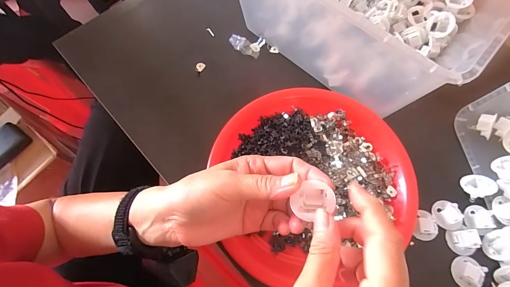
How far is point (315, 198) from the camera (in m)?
0.202
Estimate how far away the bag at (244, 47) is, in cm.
39.0
